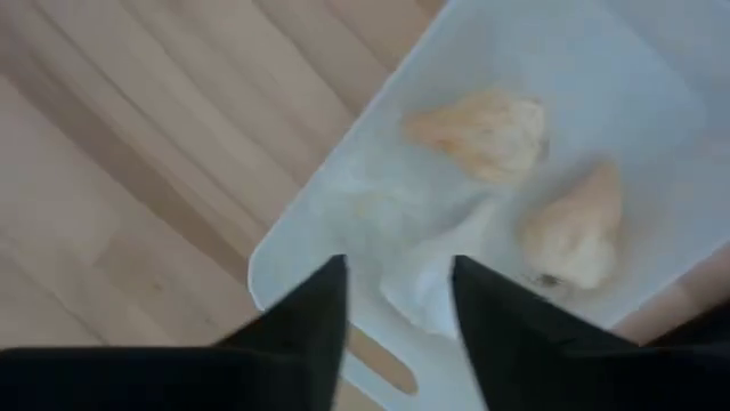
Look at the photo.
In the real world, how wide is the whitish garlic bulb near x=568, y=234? Around 1.8 inches across.
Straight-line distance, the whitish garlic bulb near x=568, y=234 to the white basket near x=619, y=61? They're about 3.4 inches apart.
